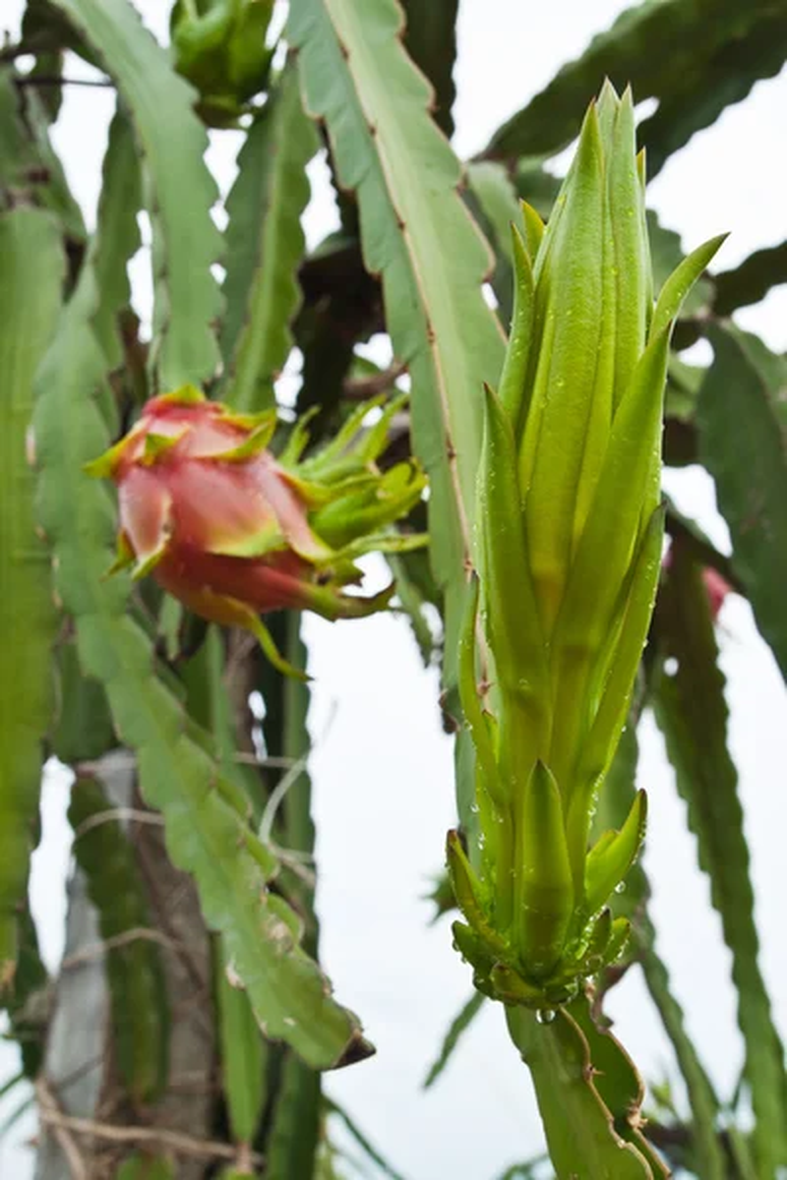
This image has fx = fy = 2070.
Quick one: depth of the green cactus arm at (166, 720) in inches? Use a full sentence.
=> The photo places the green cactus arm at (166, 720) at a depth of 40.0 inches.
